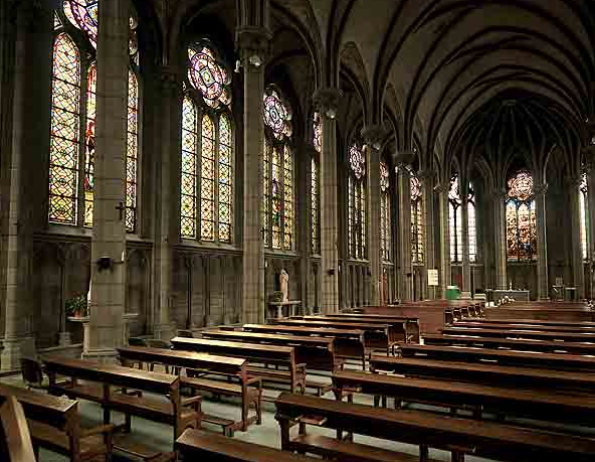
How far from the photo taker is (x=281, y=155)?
77.6 feet

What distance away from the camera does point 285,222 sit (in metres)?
23.8

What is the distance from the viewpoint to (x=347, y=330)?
385 inches

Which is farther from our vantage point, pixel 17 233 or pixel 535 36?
pixel 535 36

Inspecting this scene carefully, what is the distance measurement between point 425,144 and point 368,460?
1161 inches

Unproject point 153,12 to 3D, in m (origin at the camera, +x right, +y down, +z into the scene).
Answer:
(-4.77, -7.22, 16.63)

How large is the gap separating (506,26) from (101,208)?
76.3 ft

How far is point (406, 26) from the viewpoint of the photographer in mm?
21746

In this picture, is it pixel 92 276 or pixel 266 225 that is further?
pixel 266 225

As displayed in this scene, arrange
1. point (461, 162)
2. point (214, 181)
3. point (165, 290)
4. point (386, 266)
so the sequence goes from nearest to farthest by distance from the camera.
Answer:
point (165, 290)
point (214, 181)
point (386, 266)
point (461, 162)

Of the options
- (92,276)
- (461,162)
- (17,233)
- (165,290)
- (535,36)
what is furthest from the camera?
(461,162)

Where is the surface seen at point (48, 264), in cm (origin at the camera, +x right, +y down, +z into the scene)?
(-634, 84, 1309)

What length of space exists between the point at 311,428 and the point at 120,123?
21.8 ft

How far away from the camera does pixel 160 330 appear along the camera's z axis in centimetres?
1599

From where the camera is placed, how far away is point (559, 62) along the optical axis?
87.1 feet

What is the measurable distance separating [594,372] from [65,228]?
12346 mm

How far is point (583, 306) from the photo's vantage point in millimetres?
22360

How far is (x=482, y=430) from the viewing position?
3.27m

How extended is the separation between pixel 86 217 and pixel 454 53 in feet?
68.6

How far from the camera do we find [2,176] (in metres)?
11.9

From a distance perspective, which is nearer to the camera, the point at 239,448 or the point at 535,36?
the point at 239,448

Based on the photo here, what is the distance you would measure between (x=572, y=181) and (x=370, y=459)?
39947mm

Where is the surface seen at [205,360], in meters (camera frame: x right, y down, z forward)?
(-1.11, 1.57, 6.22)
